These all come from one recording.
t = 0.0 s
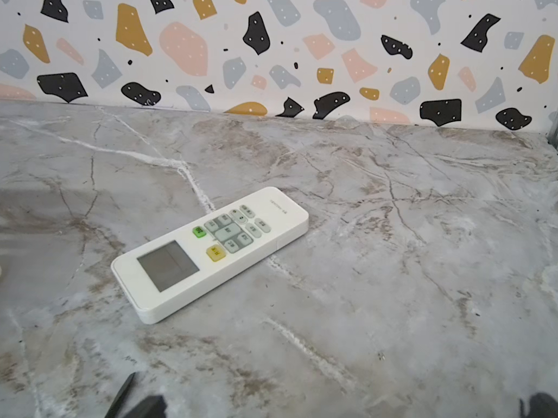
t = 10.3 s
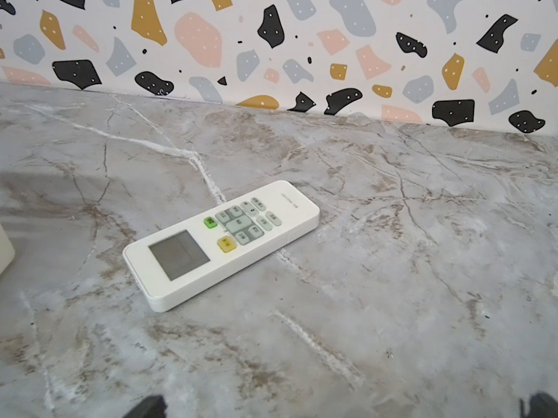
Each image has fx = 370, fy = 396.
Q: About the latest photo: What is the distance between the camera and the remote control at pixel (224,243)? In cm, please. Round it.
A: 26
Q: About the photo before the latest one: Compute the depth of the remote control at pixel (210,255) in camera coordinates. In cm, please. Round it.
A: 26
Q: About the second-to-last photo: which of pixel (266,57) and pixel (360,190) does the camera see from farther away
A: pixel (266,57)
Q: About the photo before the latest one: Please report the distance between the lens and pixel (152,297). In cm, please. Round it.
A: 24
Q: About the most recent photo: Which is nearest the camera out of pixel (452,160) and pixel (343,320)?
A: pixel (343,320)
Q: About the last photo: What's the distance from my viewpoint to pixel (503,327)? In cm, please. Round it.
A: 22
